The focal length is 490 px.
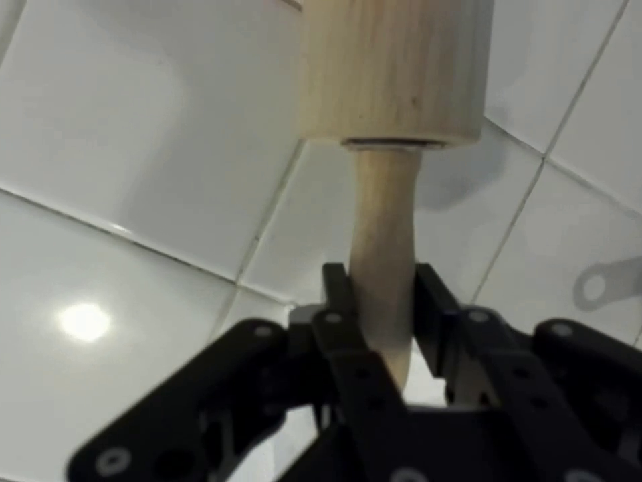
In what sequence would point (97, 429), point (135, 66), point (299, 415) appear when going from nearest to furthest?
point (135, 66) → point (97, 429) → point (299, 415)

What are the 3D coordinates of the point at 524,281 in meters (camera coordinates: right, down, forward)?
(0.102, 0.020, 0.254)

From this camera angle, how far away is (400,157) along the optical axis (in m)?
0.151

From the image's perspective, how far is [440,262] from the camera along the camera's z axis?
0.236m

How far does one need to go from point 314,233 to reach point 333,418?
125mm

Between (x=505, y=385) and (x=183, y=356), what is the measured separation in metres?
0.147

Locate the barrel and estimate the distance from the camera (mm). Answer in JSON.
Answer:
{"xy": [393, 73], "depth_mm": 132}

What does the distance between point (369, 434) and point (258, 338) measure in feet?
0.145

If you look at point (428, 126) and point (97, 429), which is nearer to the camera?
point (428, 126)

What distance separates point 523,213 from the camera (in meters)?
0.245

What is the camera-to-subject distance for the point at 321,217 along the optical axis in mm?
213

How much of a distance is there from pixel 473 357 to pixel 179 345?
132 mm

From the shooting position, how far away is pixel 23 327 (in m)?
0.185

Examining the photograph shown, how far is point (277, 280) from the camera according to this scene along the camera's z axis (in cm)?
21.3

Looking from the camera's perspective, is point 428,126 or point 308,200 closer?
point 428,126

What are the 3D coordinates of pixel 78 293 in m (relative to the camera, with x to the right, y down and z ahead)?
(-0.096, 0.021, 0.189)

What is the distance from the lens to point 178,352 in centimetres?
20.6

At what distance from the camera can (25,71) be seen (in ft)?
0.549
